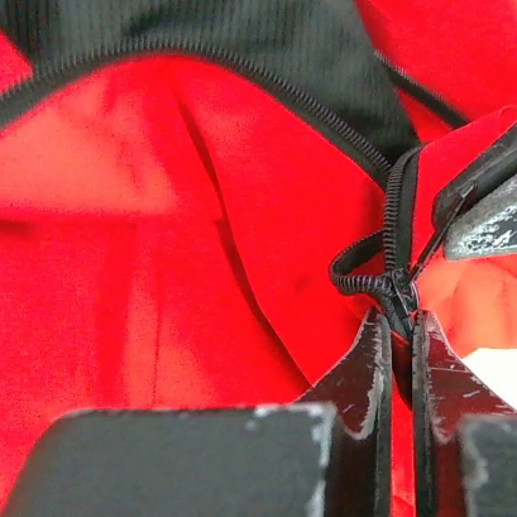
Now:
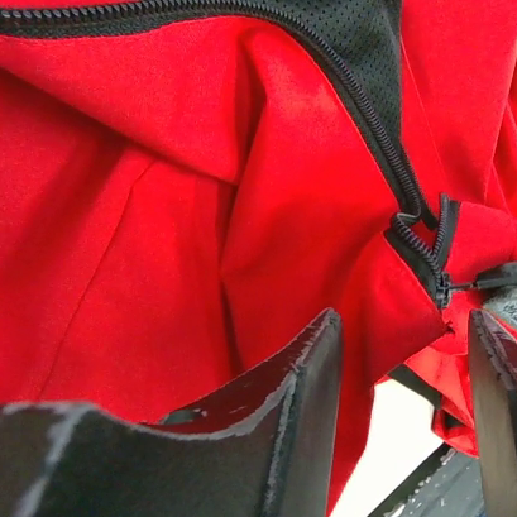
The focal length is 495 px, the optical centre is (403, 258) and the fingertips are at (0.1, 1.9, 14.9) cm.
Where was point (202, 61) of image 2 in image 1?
[134, 125]
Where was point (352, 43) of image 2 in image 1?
[271, 28]
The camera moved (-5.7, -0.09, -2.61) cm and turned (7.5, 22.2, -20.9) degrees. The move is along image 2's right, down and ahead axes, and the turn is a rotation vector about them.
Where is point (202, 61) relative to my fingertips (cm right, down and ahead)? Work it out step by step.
Same point in image 1: (134, 125)
Lens distortion: small
Corrected for the turn = (134, 125) rotated by (-7.5, -22.2, 20.9) degrees = (-86, 8)
Parallax in x = -86 - 202 = -288 px
Pixels from centre = -86 - 403 = -489 px
Depth = (focal length · move right - pixels from centre · move ahead) / parallax = (495 · (-5.7) - (-489) · (-2.61)) / (-288) = (-2821.5 - 1276.29) / (-288) = -4097.79 / (-288) = 14.2 cm
Right of the camera = (x - centre x) · depth / focal length = (202 - 403) · 14.2 / 495 = -5.8 cm
Down from the camera = (y - centre y) · depth / focal length = (61 - 258) · 14.2 / 495 = -5.7 cm
From the fingertips = (right, down, depth) - fingertips = (-5.8, -5.7, 14.2) - (0.1, 1.9, 14.9) = (-5.9, -7.6, -0.7) cm
Would the fingertips close on that exact spot? no
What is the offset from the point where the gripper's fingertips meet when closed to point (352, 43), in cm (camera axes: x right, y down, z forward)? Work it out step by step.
Same point in image 1: (271, 28)
Lens distortion: small
Corrected for the turn = (271, 28) rotated by (-7.5, -22.2, 20.9) degrees = (148, 2)
Parallax in x = 148 - 352 = -204 px
Pixels from centre = 148 - 403 = -255 px
Depth = (focal length · move right - pixels from centre · move ahead) / parallax = (495 · (-5.7) - (-255) · (-2.61)) / (-204) = (-2821.5 - 665.55) / (-204) = -3487.05 / (-204) = 17.1 cm
Right of the camera = (x - centre x) · depth / focal length = (352 - 403) · 17.1 / 495 = -1.8 cm
Down from the camera = (y - centre y) · depth / focal length = (43 - 258) · 17.1 / 495 = -7.4 cm
From the fingertips = (right, down, depth) - fingertips = (-1.8, -7.4, 17.1) - (0.1, 1.9, 14.9) = (-1.9, -9.3, 2.2) cm
Would the fingertips close on that exact spot? no
